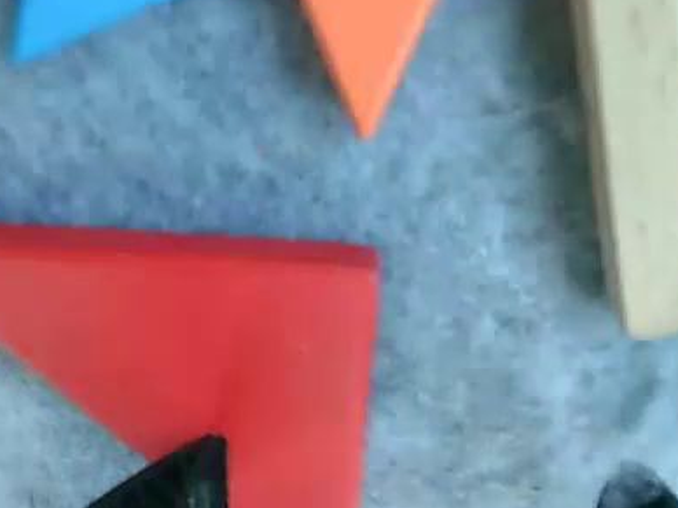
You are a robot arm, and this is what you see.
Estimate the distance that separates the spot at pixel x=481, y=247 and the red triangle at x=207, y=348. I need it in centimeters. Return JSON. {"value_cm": 4.0}
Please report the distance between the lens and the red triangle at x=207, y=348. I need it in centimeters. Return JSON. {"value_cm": 10.8}
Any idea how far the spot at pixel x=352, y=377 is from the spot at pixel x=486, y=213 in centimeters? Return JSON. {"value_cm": 2.9}
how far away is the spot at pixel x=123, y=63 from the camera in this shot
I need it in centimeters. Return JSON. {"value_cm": 9.8}
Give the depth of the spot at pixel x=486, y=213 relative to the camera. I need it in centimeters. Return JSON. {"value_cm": 10.8}
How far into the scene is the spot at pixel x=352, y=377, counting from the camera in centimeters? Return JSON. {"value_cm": 10.9}
